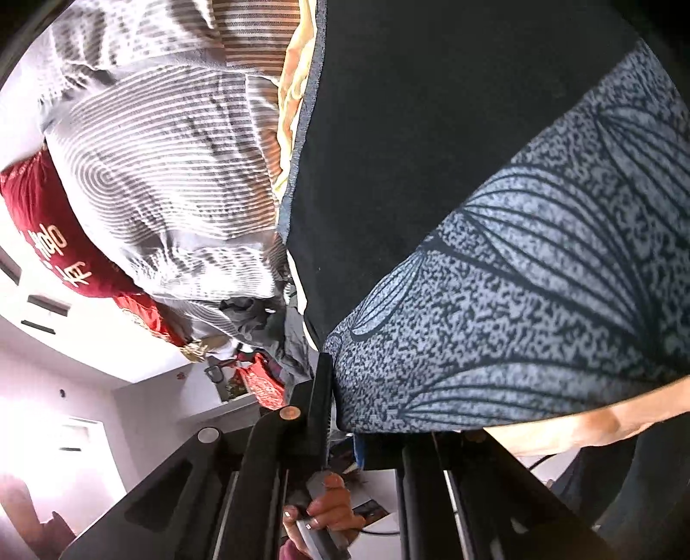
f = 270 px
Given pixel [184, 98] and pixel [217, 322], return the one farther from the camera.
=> pixel [217, 322]
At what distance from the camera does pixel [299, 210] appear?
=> ~0.415 m
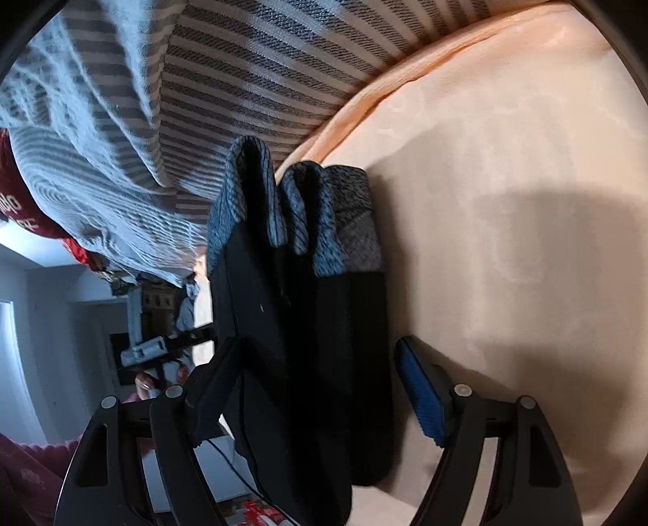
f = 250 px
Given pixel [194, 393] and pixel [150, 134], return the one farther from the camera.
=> pixel [150, 134]
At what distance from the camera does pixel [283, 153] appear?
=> ~0.196 m
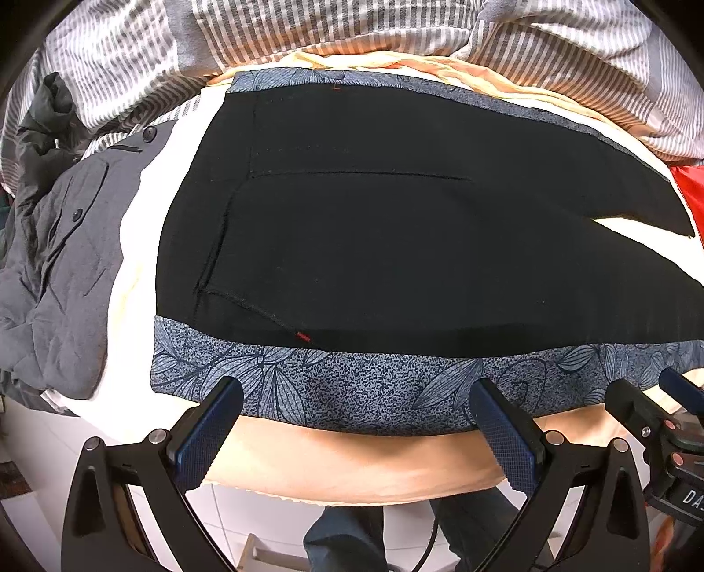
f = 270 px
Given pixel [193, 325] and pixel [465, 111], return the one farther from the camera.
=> pixel [465, 111]
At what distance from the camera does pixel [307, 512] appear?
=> ~0.650 m
